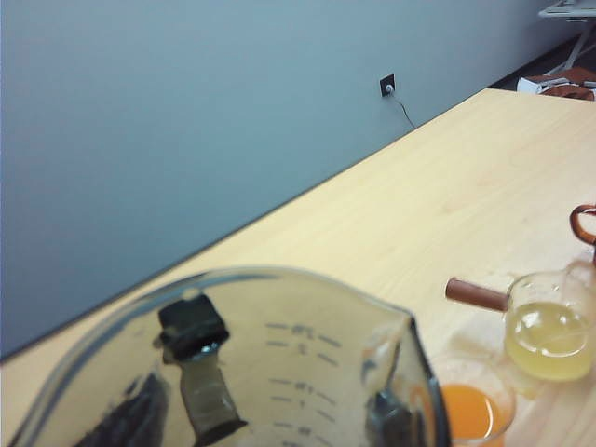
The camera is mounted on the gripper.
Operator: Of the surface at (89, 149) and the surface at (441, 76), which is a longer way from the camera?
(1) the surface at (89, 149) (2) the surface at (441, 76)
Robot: 2
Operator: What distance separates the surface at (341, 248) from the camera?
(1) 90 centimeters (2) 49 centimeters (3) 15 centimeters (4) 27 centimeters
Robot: 2
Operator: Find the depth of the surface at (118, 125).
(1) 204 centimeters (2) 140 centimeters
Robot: 2
